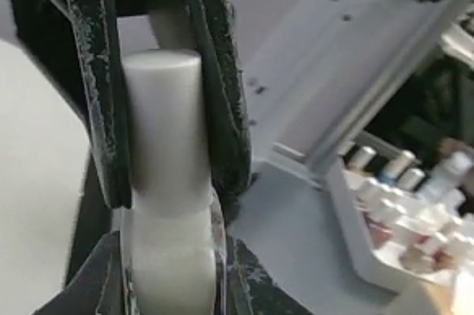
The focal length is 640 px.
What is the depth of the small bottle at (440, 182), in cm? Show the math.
Physical size ≈ 9.5 cm
Edge pixels: (423, 200), (469, 154)
Size in pixels = √((469 − 423)² + (200 − 154)²) = 65 px
Distance from the camera = focal length × physical size ÷ size in pixels = 640 × 9.5 ÷ 65 = 93.5 cm
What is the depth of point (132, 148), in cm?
12.0
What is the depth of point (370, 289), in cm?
79.3
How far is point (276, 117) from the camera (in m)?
0.520
